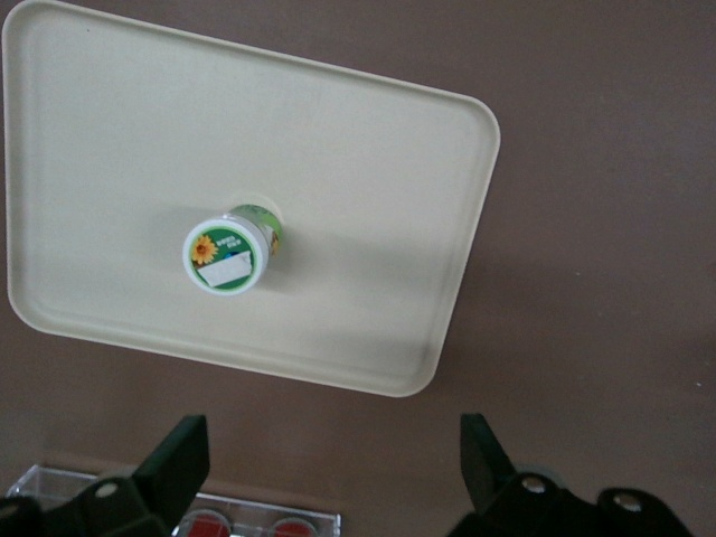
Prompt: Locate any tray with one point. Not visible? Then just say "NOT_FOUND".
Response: <369, 190>

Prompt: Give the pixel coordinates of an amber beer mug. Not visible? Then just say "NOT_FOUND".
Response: NOT_FOUND

